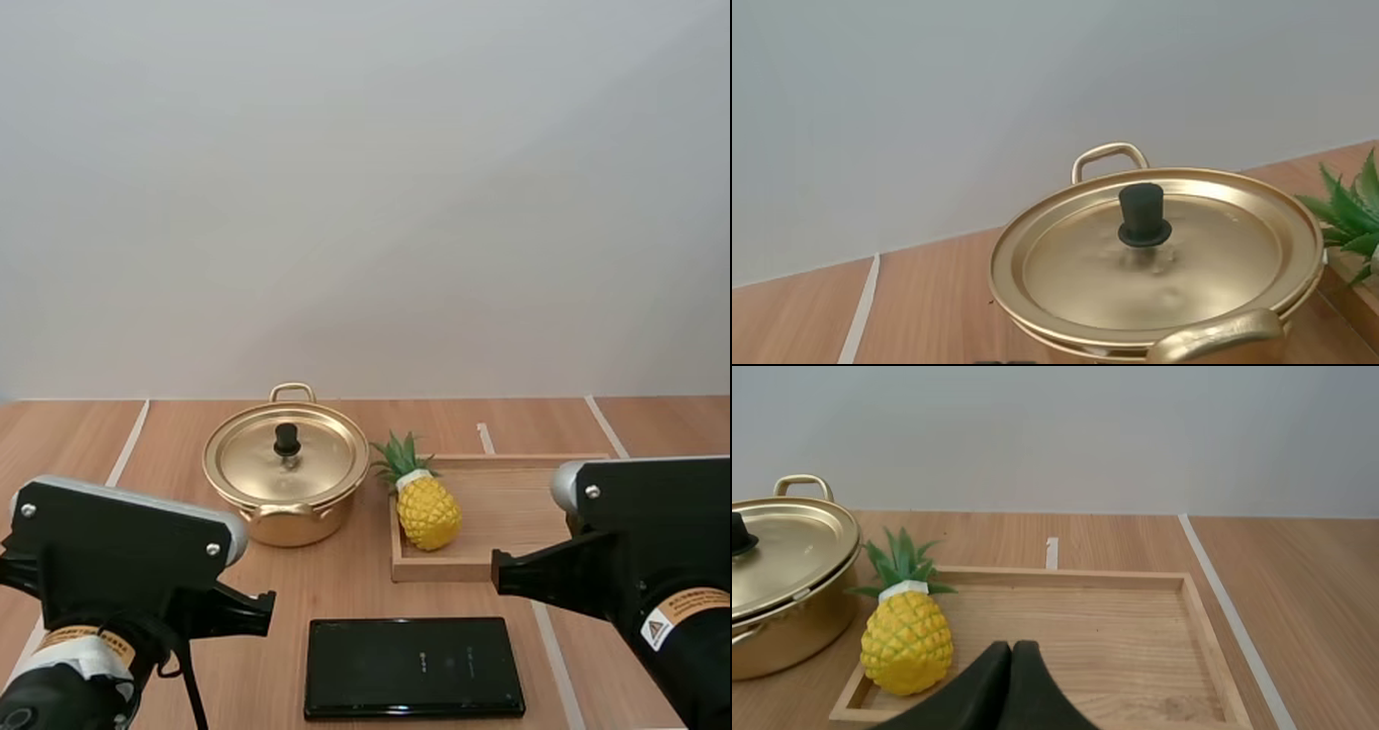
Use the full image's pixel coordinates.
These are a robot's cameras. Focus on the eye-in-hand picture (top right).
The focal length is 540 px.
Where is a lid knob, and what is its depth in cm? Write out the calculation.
Position in the image: (1143, 215)
Endpoints: (1144, 183), (1144, 247)
Size in the image = 247 - 183 = 64 px
Physical size ~ 3.2 cm
Depth = focal length * physical size / size in the image = 540 * 3.2 / 64 = 27.0 cm
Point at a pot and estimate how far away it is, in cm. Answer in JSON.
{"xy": [1164, 320], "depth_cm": 23.3}
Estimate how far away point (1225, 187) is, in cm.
32.1
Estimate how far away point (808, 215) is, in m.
0.48
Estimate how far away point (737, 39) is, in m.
0.40
